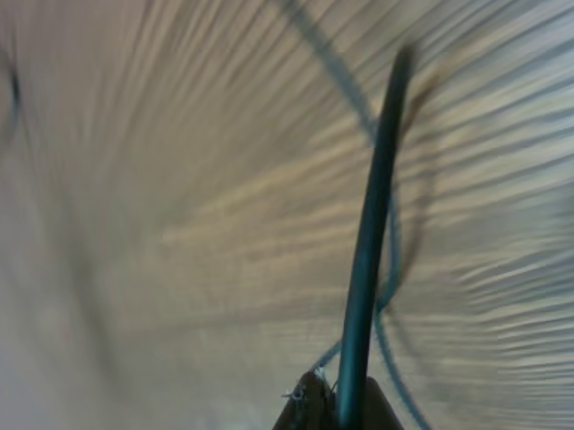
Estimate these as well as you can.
> Length of the straight line joining pixel (x=169, y=379) and pixel (x=198, y=133)?
A. 458 mm
B. 289 mm
C. 183 mm
D. 724 mm
B
> depth check: pixel (x=461, y=368) beyond pixel (x=366, y=411)?
A. Yes
B. No
A
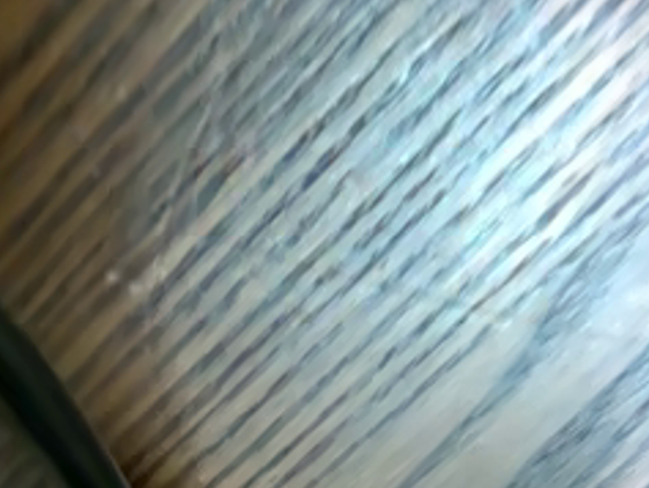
> Length of the straight line joining pixel (x=477, y=316) and pixel (x=132, y=448)?
A. 36 mm
B. 67 mm
A
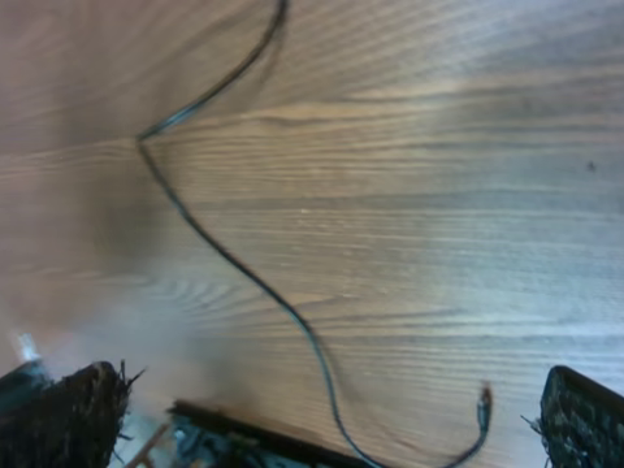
> Length of the straight line joining pixel (x=623, y=312) and pixel (x=111, y=159)?
A. 469 mm
B. 1101 mm
C. 1685 mm
D. 719 mm
A
